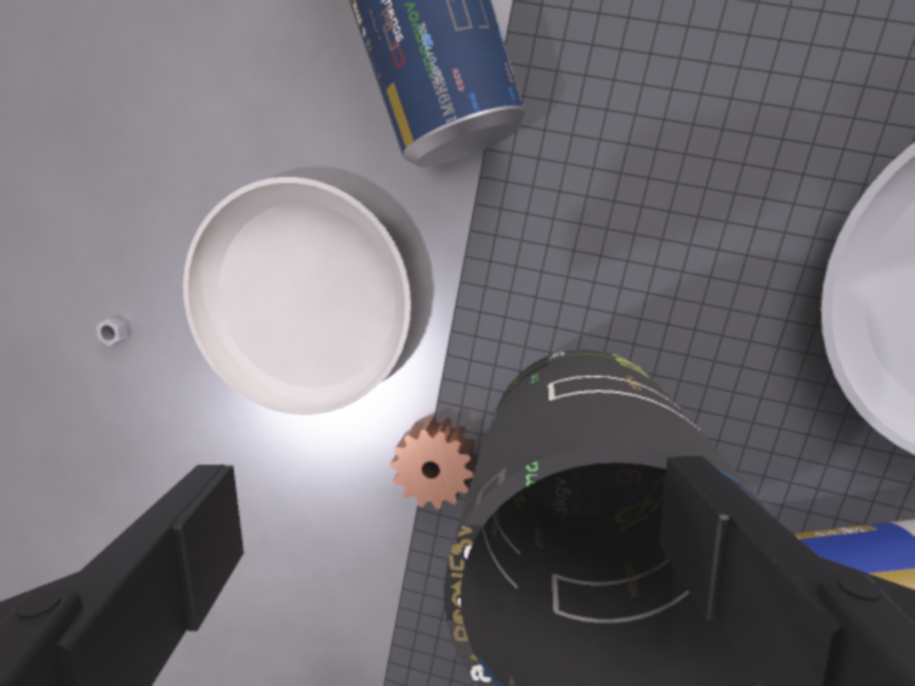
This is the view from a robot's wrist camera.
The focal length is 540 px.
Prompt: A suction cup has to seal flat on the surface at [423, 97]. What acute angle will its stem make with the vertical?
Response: About 17°

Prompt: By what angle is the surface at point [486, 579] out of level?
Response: About 89°

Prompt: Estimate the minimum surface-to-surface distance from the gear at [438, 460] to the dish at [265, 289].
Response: About 1.1 in

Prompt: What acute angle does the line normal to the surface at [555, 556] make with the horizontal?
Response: About 2°

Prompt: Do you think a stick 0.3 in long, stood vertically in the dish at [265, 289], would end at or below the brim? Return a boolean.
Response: True

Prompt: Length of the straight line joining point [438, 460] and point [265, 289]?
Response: About 4.8 in

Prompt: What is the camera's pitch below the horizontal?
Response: About 76°

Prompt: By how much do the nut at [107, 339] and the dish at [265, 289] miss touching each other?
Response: About 2.0 in

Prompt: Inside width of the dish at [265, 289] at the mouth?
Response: About 4.3 in

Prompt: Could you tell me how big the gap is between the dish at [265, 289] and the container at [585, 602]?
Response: About 2.1 in

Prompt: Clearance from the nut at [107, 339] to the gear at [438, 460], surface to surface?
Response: About 6.4 in

